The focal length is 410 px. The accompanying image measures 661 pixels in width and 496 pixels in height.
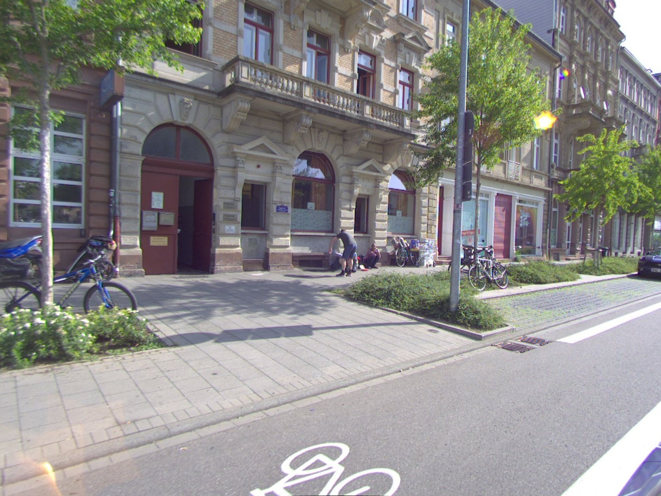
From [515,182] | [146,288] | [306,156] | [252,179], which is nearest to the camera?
[146,288]

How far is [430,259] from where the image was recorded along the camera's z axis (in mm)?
17160

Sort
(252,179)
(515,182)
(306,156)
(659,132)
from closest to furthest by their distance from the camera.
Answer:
(252,179)
(306,156)
(515,182)
(659,132)

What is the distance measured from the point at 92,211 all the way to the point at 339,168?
7759 mm

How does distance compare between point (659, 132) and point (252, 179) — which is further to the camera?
point (659, 132)

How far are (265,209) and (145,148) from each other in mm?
3820

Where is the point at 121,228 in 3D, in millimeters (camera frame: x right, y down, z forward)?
(-5104, -455, 10138)

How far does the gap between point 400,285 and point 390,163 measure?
27.6 feet

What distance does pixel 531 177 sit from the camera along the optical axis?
23.4 metres

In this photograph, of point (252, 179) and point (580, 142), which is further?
point (580, 142)

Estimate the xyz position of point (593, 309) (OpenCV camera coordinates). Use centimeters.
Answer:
(602, 135, 924)

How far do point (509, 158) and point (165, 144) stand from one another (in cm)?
1764

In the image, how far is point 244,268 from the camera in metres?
12.3

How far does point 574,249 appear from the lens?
1111 inches

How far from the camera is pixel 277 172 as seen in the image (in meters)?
12.6

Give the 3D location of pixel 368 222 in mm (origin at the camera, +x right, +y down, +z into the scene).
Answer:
(1473, -959, 15830)

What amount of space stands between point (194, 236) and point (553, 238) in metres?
23.3

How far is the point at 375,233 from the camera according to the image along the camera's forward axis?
15.6 m

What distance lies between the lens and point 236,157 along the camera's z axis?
11.9 meters

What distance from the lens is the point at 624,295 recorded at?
1152 centimetres

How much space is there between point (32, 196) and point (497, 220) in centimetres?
1981

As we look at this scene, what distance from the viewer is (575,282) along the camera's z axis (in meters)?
13.4

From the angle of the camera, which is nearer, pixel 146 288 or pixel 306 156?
pixel 146 288
